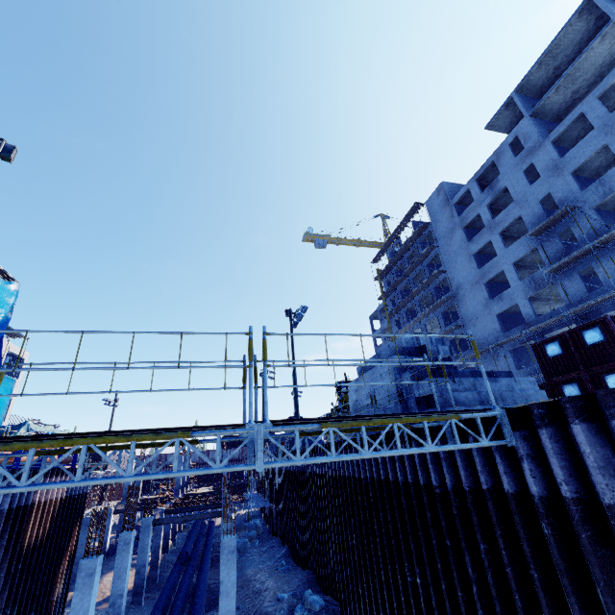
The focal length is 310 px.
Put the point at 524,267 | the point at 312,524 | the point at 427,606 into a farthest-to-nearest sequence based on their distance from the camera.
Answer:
the point at 524,267
the point at 312,524
the point at 427,606

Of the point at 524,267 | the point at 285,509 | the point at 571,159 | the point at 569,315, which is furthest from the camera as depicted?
the point at 524,267

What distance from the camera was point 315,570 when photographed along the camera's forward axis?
14.8 m

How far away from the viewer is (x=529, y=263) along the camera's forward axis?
1308 inches

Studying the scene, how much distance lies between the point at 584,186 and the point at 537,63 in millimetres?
13752

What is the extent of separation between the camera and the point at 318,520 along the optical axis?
48.7ft

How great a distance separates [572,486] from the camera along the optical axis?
412cm

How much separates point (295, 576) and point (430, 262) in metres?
41.5

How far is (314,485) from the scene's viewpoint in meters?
15.5

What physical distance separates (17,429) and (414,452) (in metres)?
16.2

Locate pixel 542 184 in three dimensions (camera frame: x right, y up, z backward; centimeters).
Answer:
(2218, 1166, -2903)

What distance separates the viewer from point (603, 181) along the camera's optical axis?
79.5 ft

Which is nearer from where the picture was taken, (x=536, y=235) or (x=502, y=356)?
(x=536, y=235)

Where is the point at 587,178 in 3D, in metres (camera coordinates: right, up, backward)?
(25.45, 11.74, -27.94)

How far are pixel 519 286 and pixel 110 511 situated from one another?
144ft

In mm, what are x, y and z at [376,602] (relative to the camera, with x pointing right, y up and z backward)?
(2039, -8769, -9125)

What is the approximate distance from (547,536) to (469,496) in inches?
57.9

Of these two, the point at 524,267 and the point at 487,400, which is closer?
the point at 487,400

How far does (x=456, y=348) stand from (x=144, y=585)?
127 feet

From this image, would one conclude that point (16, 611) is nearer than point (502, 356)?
Yes

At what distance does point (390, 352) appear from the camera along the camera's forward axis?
11.2 m

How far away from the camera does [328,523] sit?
13.3 meters

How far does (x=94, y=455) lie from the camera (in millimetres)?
47562
